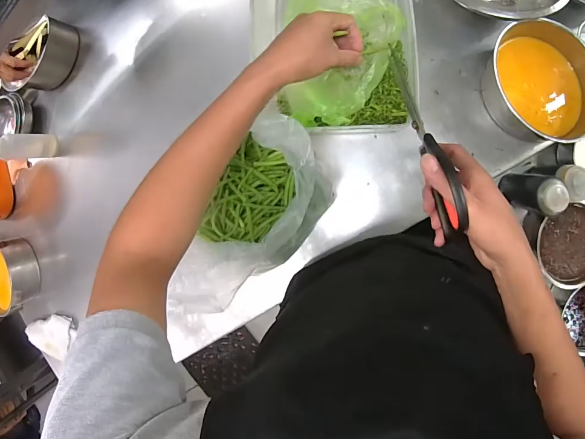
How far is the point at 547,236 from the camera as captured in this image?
0.532 metres

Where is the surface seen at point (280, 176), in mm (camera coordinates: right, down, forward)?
(-19, -65, 566)

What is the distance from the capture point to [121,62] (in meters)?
0.691

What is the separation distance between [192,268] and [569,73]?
0.696m

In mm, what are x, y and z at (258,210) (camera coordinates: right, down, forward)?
(-52, -14, 573)

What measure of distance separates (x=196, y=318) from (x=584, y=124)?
2.613 feet

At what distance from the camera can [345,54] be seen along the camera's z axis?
0.412 m

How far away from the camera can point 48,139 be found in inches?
28.82

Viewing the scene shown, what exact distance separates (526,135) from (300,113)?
1.230 feet

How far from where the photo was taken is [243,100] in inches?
14.53

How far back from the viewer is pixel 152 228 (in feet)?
1.139

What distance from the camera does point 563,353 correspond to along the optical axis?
0.961 feet

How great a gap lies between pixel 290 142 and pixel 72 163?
593mm

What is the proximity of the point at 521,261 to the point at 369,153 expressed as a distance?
1.175 feet

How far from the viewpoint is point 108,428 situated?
18.7 centimetres

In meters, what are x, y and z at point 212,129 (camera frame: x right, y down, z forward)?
(-0.081, -0.093, 0.366)

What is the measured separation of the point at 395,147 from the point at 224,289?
0.356 metres

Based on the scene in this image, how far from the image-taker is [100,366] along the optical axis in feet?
0.754
